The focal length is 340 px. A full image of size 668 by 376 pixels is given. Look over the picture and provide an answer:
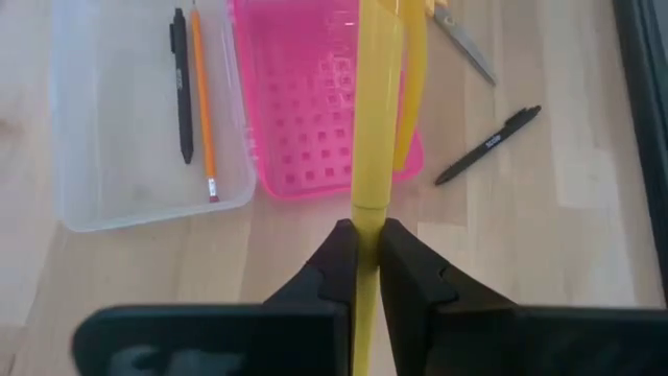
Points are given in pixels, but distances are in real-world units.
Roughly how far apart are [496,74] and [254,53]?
0.245 m

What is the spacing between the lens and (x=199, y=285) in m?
0.248

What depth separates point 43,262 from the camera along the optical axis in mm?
236

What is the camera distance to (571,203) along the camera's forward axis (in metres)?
0.320

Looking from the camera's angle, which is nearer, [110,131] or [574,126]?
[110,131]

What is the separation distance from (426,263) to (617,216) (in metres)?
0.354

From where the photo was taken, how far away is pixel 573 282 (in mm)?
297

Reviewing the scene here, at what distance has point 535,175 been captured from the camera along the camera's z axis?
0.322m

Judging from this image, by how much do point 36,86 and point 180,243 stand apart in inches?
6.94

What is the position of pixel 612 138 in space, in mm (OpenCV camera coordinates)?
(290, -50, 349)

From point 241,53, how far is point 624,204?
1.294 feet

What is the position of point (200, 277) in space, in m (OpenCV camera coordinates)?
(-0.098, 0.067, 0.250)

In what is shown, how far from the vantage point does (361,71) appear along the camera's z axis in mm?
81

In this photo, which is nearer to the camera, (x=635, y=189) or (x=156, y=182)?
(x=156, y=182)

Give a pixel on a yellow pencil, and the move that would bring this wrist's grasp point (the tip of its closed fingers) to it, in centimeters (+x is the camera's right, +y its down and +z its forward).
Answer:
(373, 124), offset (-0.1, -3.4, -2.4)

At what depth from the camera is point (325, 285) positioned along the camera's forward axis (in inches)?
2.58

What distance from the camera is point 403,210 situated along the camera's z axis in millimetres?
291

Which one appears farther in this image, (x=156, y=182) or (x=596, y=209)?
(x=596, y=209)
